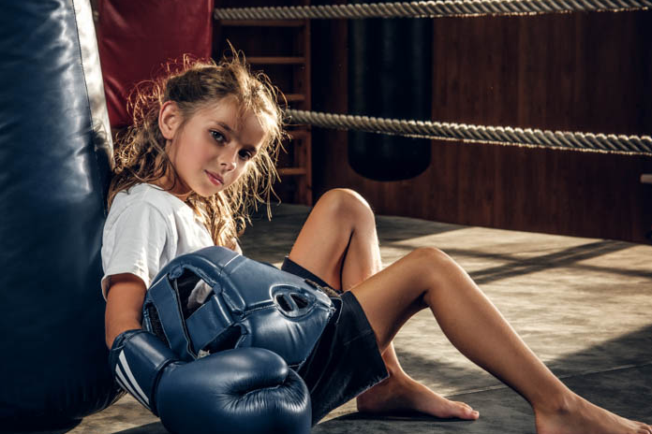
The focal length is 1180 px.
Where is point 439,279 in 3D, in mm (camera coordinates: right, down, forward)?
(152, 83, 1588)

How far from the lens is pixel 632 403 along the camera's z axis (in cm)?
176

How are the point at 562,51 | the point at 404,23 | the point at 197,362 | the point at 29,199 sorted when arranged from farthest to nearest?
the point at 562,51, the point at 404,23, the point at 29,199, the point at 197,362

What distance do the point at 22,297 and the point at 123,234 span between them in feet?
0.54

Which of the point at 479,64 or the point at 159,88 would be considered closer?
the point at 159,88

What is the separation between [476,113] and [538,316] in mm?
2612

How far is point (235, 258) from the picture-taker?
1.44 metres

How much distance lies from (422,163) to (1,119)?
6.75 ft

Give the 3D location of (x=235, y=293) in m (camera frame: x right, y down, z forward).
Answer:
(-0.11, 0.09, 1.40)

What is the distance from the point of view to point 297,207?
4.33 m

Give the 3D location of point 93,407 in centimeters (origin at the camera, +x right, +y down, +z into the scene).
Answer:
(-33, 27, 167)

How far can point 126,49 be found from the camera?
3143 mm

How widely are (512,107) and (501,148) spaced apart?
0.19m

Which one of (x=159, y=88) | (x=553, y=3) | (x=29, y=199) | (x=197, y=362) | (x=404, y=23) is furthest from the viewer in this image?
(x=404, y=23)

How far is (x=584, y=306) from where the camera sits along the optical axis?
2498 millimetres

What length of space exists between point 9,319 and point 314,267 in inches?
17.7

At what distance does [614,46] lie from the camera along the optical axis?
438 cm

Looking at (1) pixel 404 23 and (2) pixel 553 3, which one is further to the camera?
(1) pixel 404 23

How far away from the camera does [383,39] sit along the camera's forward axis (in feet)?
11.1

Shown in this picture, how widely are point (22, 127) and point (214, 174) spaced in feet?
0.89

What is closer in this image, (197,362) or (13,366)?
(197,362)

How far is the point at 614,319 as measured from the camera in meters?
2.36

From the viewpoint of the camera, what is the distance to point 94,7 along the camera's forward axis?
5790mm
